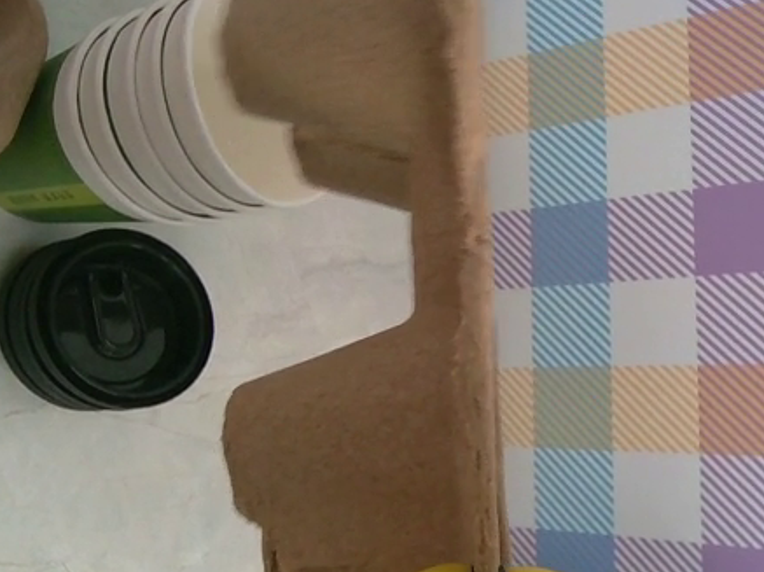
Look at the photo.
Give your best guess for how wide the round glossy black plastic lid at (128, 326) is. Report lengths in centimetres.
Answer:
8.3 centimetres
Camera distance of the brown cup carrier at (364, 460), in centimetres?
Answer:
11.1 centimetres
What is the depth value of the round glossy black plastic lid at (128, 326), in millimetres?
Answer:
348 millimetres
